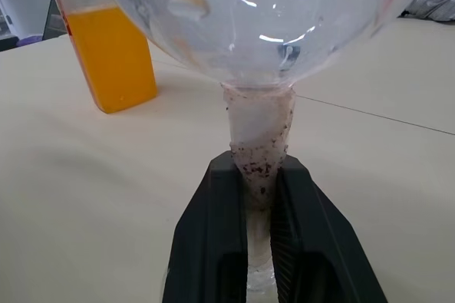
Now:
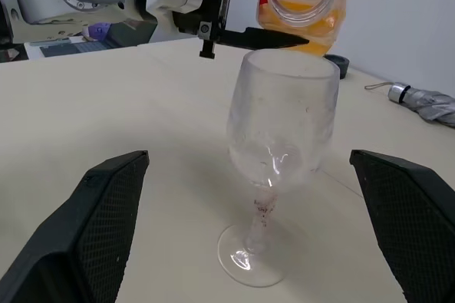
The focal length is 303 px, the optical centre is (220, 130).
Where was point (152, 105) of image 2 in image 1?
[76, 90]
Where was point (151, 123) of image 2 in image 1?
[70, 108]
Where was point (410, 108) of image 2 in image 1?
[419, 17]
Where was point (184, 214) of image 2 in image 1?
[98, 219]
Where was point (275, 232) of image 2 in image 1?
hidden
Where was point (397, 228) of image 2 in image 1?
on the gripper
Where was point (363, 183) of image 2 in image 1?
on the gripper
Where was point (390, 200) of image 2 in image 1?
on the gripper
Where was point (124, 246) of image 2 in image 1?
on the gripper
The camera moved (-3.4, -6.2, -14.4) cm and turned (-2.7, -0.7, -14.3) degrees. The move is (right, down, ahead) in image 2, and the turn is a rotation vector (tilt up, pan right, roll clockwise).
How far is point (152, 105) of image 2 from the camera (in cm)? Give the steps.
In image 1: (76, 90)
Lens distortion: small
With the camera's turn undone = (76, 90) rotated by (2.7, 0.7, 14.3) degrees = (95, 42)
Parallax in y = 42 − 105 = -63 px
Pixels from centre = 42 − 130 = -88 px
Depth = (focal length × move down − pixels from centre × move ahead) / parallax = (303 × (-6.2) − (-88) × (-14.4)) / (-63) = (-1878.6 − 1267.2) / (-63) = -3145.8 / (-63) = 49.9 cm
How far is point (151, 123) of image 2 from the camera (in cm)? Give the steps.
In image 1: (70, 108)
Lens distortion: small
With the camera's turn undone = (70, 108) rotated by (2.7, 0.7, 14.3) degrees = (85, 58)
Parallax in x = 85 − 151 = -66 px
Pixels from centre = 85 − 220 = -135 px
Depth = (focal length × move right − pixels from centre × move ahead) / parallax = (303 × (-3.4) − (-135) × (-14.4)) / (-66) = (-1030.2 − 1944) / (-66) = -2974.2 / (-66) = 45.1 cm
